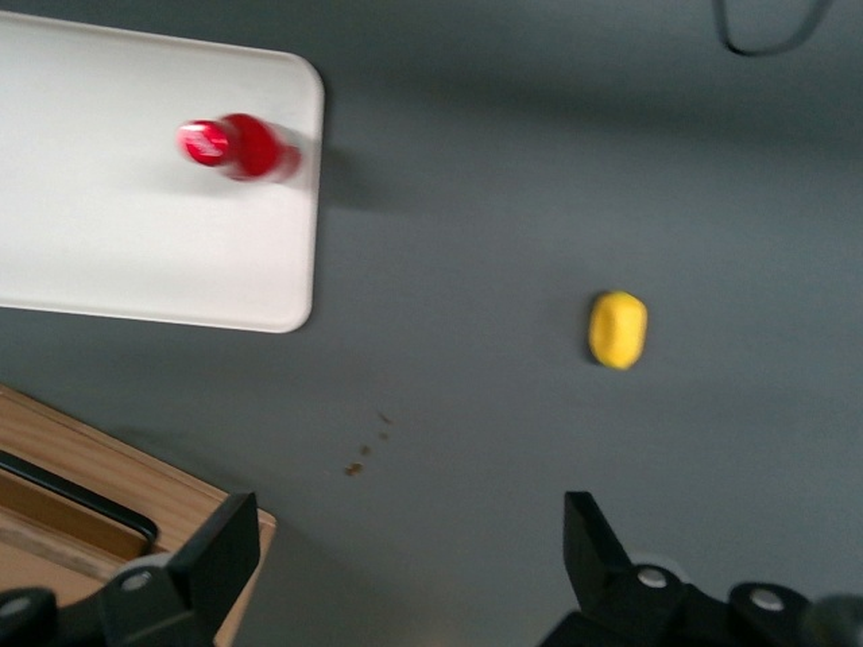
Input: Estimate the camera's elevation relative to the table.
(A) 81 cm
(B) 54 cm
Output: B
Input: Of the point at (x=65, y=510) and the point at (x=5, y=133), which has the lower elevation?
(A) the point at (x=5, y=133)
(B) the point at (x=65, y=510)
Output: A
